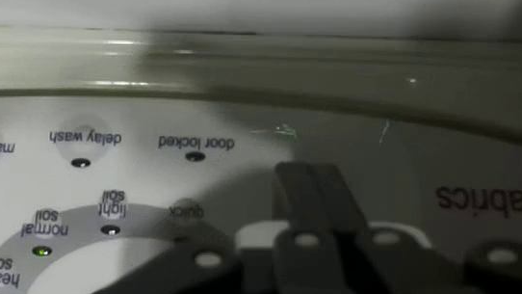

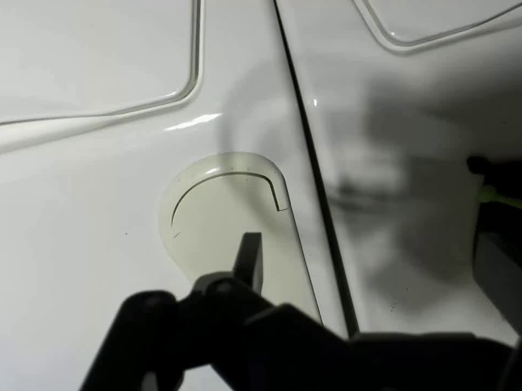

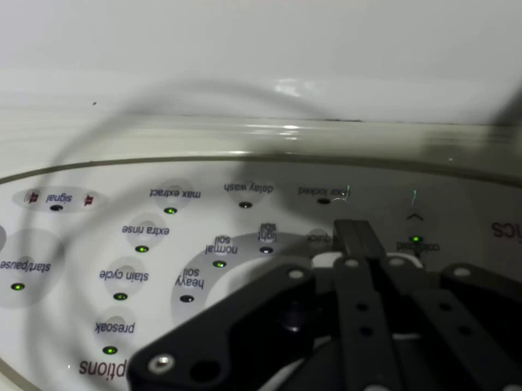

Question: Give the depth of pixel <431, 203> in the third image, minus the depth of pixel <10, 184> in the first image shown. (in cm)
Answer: -3.6 cm

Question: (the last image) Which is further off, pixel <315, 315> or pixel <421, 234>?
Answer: pixel <421, 234>

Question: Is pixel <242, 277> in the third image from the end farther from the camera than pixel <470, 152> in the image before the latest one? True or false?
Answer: false

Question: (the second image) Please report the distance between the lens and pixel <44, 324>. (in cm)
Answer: 47.3 cm

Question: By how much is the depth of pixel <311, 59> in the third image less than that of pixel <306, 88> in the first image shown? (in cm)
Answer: 5.0 cm

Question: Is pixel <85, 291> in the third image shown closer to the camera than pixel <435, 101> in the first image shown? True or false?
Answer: true

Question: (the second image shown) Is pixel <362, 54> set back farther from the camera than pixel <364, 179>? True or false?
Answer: false

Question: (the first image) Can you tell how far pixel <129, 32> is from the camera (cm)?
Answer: 24.7 cm

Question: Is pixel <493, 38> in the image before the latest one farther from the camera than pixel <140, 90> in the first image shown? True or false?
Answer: true

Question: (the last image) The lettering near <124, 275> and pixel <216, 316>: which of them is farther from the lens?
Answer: the lettering near <124, 275>

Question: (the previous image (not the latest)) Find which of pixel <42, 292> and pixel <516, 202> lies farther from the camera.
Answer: pixel <42, 292>

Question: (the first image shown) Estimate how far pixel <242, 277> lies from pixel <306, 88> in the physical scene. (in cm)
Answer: 12.8 cm

